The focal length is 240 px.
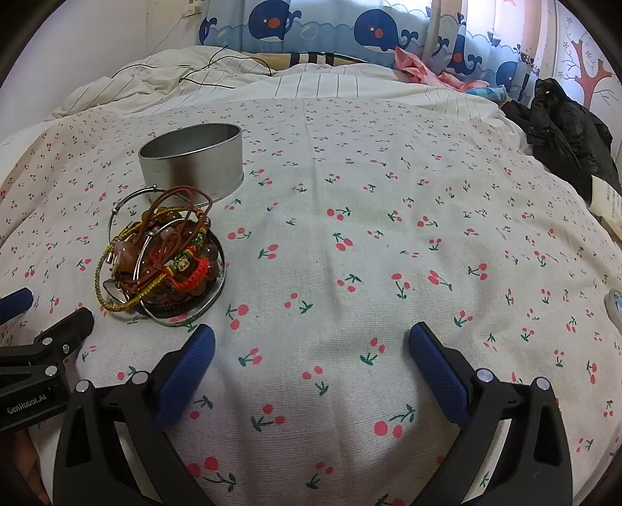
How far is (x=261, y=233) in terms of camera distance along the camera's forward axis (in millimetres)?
163

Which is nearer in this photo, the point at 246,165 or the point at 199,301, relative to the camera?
the point at 199,301

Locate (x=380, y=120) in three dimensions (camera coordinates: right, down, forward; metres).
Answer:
(0.127, -0.259, 0.376)

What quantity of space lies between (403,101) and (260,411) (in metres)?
0.737

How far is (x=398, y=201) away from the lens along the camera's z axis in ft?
0.644

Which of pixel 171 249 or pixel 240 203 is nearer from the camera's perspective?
pixel 171 249

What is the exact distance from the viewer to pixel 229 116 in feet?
1.182

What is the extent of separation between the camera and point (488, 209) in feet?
0.654

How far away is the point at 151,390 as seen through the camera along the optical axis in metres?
0.057

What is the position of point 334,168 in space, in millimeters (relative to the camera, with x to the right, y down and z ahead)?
(22, -87, 214)

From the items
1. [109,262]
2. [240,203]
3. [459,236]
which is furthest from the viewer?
[240,203]

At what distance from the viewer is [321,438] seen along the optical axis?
6.9 centimetres

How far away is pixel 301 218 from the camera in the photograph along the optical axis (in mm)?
172

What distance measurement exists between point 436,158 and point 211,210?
0.886 feet

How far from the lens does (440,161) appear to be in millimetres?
252

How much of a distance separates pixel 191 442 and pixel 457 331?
0.133m

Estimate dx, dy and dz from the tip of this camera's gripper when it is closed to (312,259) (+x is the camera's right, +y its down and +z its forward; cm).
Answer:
(-0.1, -3.8, 1.1)

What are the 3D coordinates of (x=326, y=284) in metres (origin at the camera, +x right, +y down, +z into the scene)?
(0.008, 0.012, 0.124)

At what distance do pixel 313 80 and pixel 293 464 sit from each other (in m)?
0.764

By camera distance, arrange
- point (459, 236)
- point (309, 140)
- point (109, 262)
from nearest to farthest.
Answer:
point (109, 262) → point (459, 236) → point (309, 140)

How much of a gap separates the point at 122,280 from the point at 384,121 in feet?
1.485

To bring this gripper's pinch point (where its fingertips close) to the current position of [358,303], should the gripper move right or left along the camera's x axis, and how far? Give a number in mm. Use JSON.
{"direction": "right", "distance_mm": 21}

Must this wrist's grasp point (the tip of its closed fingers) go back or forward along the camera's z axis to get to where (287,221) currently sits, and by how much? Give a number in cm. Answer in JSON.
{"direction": "forward", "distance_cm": 4.0}

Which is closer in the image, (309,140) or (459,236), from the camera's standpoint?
(459,236)

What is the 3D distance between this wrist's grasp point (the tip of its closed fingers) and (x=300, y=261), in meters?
0.038

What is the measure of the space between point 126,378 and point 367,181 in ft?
0.741

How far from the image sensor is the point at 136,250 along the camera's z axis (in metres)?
0.117
